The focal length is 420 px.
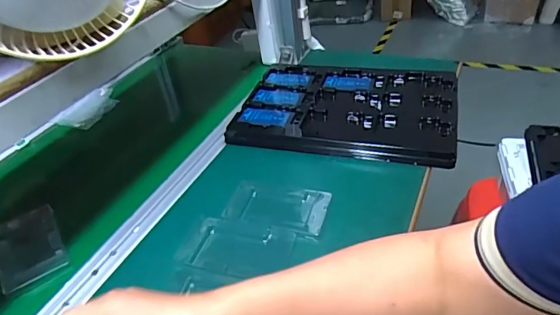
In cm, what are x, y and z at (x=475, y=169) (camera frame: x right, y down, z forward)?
(41.4, 2.6, 89.4)

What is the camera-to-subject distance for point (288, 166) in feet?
1.975

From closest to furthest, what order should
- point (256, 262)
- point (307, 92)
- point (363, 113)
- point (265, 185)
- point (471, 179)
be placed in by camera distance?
1. point (256, 262)
2. point (265, 185)
3. point (363, 113)
4. point (307, 92)
5. point (471, 179)

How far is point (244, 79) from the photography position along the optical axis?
904 mm

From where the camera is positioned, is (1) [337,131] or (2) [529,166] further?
(2) [529,166]

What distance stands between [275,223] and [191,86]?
2.129 feet

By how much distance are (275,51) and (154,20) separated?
362mm

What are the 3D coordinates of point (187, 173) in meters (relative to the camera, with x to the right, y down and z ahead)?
(-0.136, 0.023, 0.618)

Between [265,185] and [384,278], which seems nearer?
[384,278]

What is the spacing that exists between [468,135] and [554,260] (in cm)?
174.4

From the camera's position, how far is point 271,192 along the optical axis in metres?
0.557

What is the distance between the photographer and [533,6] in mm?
2139

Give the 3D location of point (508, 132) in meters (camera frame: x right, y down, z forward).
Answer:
(1.007, -0.111, 1.856)

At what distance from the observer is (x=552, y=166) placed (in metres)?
0.718

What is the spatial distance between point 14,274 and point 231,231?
25.6 centimetres

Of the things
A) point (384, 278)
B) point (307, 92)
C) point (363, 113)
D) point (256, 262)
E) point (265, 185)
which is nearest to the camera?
point (384, 278)

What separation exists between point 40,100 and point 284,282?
30.2cm

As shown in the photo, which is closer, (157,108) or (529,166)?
(529,166)

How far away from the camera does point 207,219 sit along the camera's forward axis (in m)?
0.524

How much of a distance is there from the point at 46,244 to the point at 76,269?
0.055 metres

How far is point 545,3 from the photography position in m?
2.120

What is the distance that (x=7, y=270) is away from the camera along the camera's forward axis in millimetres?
499

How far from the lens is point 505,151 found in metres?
0.782
